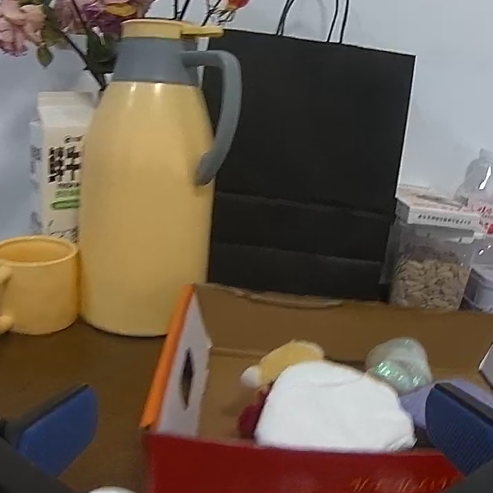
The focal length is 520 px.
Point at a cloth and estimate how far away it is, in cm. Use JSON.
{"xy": [320, 405], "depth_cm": 30.4}
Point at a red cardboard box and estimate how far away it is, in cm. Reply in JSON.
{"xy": [205, 474], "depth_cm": 26.8}
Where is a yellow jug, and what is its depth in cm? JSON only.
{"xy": [152, 153], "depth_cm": 46.0}
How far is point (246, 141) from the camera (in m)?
0.605
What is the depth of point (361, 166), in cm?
60.6
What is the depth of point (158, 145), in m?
0.460
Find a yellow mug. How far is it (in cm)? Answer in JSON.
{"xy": [25, 293], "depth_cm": 46.2}
